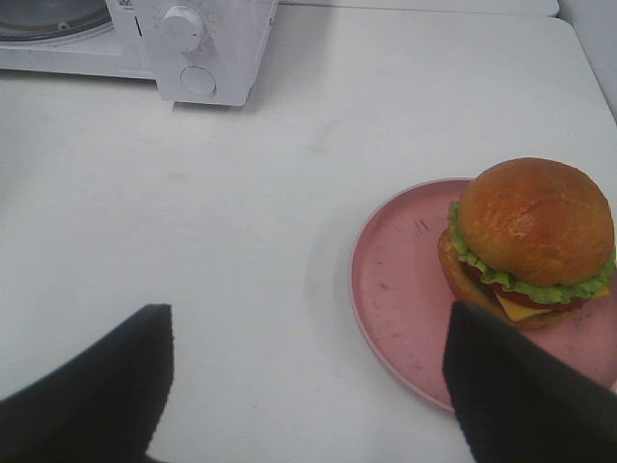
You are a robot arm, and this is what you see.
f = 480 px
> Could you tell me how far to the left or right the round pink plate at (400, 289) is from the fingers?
7.8 centimetres to the right.
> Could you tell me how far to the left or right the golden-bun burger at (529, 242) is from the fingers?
13.5 centimetres to the right.
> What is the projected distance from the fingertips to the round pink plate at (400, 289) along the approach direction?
23.3 centimetres.
